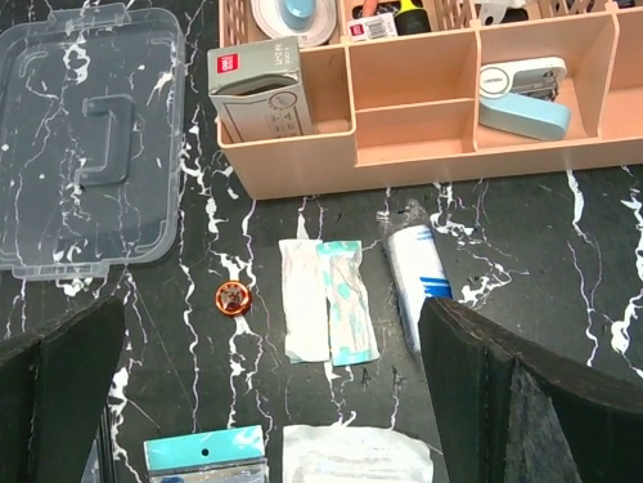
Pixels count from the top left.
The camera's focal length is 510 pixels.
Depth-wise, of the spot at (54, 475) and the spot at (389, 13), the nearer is the spot at (54, 475).
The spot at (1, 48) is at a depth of 0.441 m.
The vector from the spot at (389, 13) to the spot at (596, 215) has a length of 0.218 m.
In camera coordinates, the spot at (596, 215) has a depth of 0.365 m.
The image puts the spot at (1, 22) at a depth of 0.465 m.
